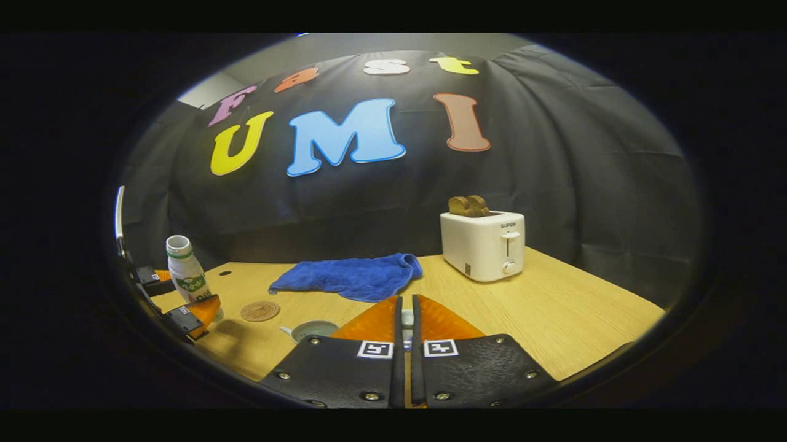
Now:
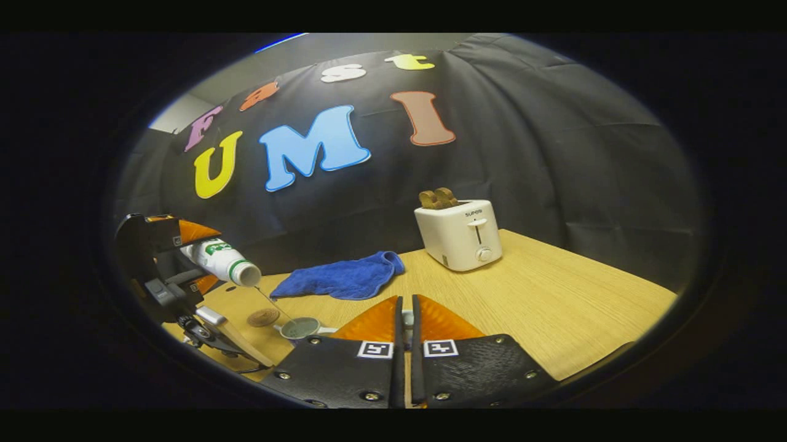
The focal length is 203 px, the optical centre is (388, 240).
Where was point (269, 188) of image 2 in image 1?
[290, 172]
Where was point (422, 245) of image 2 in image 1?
[439, 251]
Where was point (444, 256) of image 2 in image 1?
[468, 265]
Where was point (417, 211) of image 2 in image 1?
[443, 216]
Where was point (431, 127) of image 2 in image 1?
[469, 133]
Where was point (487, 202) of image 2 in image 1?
[520, 216]
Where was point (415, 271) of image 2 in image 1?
[433, 276]
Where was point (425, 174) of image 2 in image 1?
[455, 179]
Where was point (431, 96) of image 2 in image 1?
[473, 101]
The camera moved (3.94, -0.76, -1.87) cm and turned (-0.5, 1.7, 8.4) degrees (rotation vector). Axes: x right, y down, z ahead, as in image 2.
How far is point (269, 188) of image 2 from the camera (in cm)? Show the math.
Match in image 1: (290, 172)
Lens distortion: too large to triangulate
Estimated depth ≈ 59.3 cm
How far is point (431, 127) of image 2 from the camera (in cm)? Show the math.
Match in image 1: (469, 133)
Lens distortion: too large to triangulate
Estimated depth ≈ 51.3 cm
